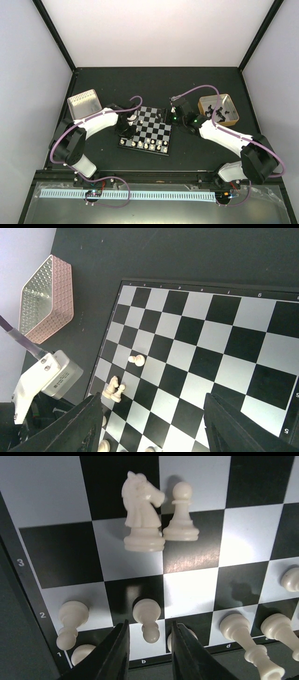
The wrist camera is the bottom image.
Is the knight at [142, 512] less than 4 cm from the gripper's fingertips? No
